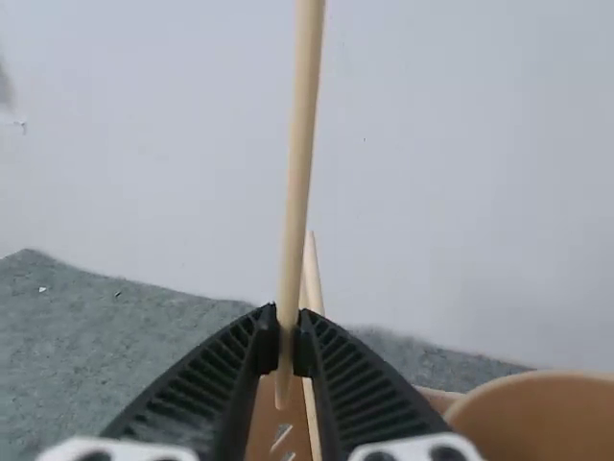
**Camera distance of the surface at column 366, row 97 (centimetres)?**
Approximately 29.8 centimetres.

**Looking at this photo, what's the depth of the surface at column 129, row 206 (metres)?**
About 0.462 metres from the camera.

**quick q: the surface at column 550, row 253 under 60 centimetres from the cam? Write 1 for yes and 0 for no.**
1

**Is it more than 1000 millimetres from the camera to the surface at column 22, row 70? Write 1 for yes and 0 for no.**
0

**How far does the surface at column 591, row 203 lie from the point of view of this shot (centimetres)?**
The camera is 27.2 centimetres from the surface at column 591, row 203.

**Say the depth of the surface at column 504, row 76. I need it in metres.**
0.258 metres or so.

